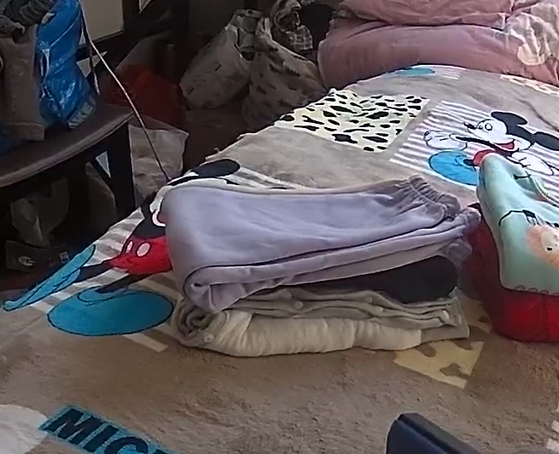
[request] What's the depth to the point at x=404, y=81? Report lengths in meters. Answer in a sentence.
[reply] That's 1.287 meters.
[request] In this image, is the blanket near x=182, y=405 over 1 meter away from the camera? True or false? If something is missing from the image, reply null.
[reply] False
